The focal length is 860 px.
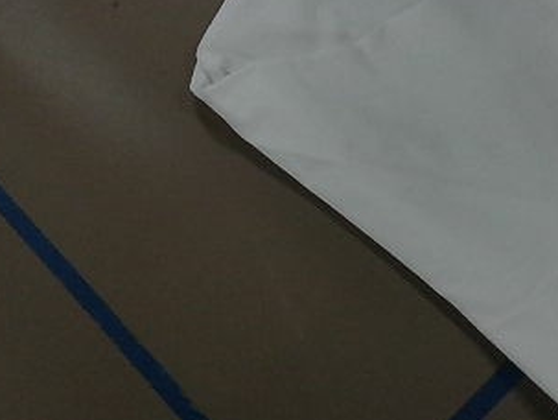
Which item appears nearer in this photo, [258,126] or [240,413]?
[240,413]

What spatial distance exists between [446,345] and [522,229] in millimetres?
67

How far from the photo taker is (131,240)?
0.444 metres

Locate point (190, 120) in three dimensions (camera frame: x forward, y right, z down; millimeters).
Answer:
(455, -47, -48)

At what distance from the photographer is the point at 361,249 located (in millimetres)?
428

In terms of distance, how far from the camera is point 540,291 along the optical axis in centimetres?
41.1

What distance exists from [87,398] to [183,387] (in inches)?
1.93

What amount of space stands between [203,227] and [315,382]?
3.76 inches

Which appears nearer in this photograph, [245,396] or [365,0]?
[245,396]

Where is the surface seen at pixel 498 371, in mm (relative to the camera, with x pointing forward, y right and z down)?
(408, 101, 74)

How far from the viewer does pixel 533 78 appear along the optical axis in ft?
1.427

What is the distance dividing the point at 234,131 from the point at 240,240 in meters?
0.059

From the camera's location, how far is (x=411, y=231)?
1.397 ft

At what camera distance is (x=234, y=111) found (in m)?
0.450

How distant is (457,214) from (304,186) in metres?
0.077

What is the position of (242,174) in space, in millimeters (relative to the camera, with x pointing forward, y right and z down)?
(444, -19, -19)

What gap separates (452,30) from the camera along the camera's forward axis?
447 millimetres

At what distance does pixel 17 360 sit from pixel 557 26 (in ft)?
1.063

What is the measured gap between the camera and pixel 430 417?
40.7cm

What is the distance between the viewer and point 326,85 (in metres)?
0.449
